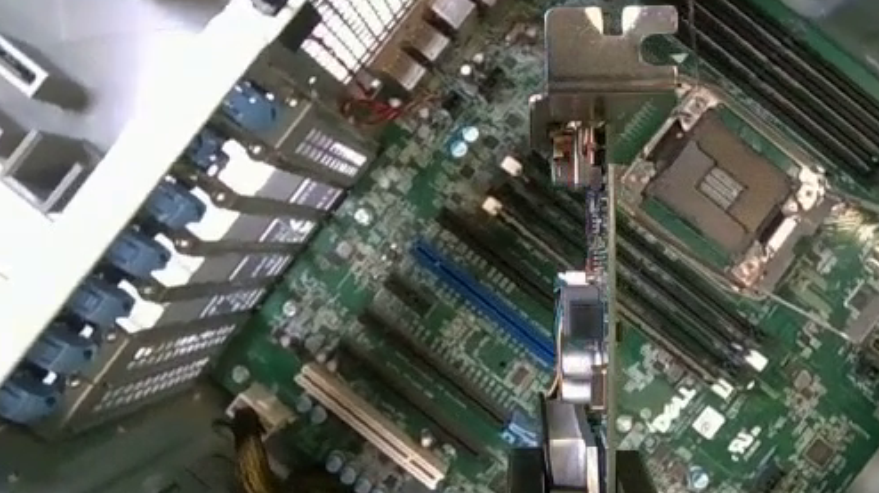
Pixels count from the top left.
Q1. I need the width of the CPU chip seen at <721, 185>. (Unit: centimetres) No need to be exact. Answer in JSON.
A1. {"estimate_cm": 6}

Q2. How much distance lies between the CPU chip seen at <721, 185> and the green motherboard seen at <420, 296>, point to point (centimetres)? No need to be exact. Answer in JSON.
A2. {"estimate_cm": 16}

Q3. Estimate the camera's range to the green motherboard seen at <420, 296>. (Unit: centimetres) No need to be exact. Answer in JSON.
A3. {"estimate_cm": 34}

